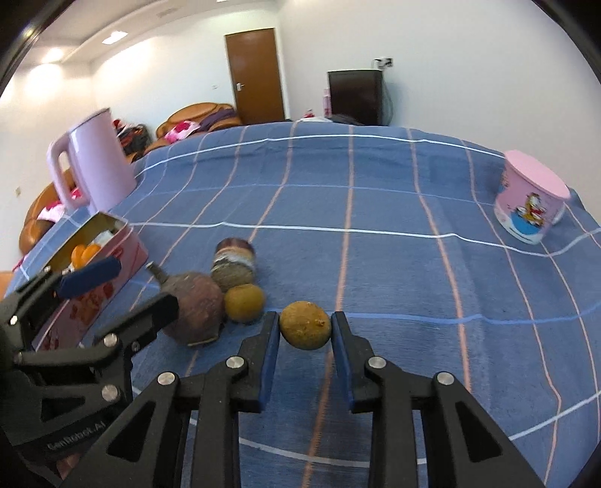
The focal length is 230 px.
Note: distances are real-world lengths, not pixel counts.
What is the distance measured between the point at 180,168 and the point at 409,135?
394 millimetres

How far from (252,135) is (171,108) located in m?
4.129

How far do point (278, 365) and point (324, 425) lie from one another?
0.046 m

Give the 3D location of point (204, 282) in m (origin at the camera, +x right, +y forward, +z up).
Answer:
(-0.061, 0.134, -0.015)

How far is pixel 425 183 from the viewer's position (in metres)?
0.265

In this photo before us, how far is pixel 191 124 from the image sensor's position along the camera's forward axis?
2.674 metres

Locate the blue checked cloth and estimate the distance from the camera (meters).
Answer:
[394, 210], 0.232 meters

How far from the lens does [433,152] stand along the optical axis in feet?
0.847

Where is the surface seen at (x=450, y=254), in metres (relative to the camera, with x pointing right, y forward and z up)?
(0.129, 0.173, 0.004)

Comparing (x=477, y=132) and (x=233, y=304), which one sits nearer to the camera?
(x=233, y=304)

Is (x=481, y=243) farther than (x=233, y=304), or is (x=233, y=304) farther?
(x=481, y=243)

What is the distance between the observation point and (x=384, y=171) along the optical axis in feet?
0.917

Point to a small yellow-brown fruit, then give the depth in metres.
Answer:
(305, 325), 0.106 metres

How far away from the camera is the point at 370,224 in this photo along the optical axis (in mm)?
218

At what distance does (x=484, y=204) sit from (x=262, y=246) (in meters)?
0.291

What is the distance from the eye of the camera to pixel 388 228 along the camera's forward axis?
211 millimetres

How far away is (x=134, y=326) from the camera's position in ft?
0.277

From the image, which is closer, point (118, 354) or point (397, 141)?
point (118, 354)

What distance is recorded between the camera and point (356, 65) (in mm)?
1369
